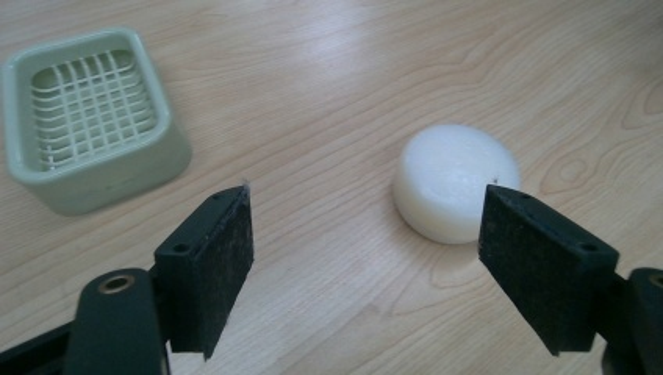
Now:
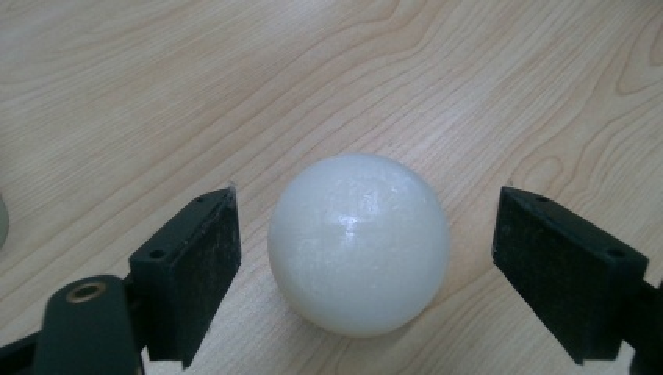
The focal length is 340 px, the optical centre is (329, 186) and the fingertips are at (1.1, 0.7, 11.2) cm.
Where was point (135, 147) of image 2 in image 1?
[282, 118]
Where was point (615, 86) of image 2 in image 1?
[620, 123]
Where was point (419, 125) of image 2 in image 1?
[484, 130]
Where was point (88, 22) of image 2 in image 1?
[249, 39]
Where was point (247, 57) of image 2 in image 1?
[363, 74]
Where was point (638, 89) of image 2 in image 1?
[637, 127]
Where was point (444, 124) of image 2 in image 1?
[502, 131]
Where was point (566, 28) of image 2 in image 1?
[585, 84]
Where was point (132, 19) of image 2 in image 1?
[279, 41]
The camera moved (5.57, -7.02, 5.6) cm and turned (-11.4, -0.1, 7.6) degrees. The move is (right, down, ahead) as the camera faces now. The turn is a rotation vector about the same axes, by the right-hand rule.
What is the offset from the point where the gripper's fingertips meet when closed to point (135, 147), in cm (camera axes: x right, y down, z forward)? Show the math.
Match in image 1: (282, 118)
Lens distortion: small
With the camera's turn undone = (282, 118) rotated by (11.4, 0.1, -7.6) degrees = (266, 51)
Parallax in x = 266 − 135 = 131 px
Pixels from centre = 266 − 329 = -63 px
Depth = (focal length × move right − pixels from centre × move ahead) ÷ parallax = (340 × 5.57 − (-63) × 5.6) ÷ 131 = (1893.8 − (-352.8)) ÷ 131 = 2246.6 ÷ 131 = 17.1 cm
Right of the camera = (x − centre x) × depth ÷ focal length = (135 − 329) × 17.1 ÷ 340 = -9.8 cm
Down from the camera = (y − centre y) × depth ÷ focal length = (147 − 186) × 17.1 ÷ 340 = -2.0 cm
From the fingertips = (right, down, depth) − fingertips = (-9.8, -2.0, 17.1) − (1.1, 0.7, 11.2) = (-10.9, -2.7, 5.9) cm
Between the fingers? no
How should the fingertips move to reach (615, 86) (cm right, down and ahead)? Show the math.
Match in image 1: (620, 123)
Lens distortion: small
With the camera's turn undone = (620, 123) rotated by (11.4, 0.1, -7.6) degrees = (626, 7)
Parallax in y = 7 − 86 = -79 px
Pixels from centre = 7 − 186 = -179 px
Depth = (focal length × move down − pixels from centre × move ahead) ÷ parallax = (340 × (-7.02) − (-179) × 5.6) ÷ (-79) = (-2386.8 − (-1002.4)) ÷ (-79) = -1384.4 ÷ (-79) = 17.5 cm
Right of the camera ≈ 14.9 cm
Down from the camera ≈ -5.3 cm
From the fingertips = (right, down, depth) − fingertips = (14.9, -5.3, 17.5) − (1.1, 0.7, 11.2) = (13.8, -6.0, 6.3) cm
Between the fingers? no
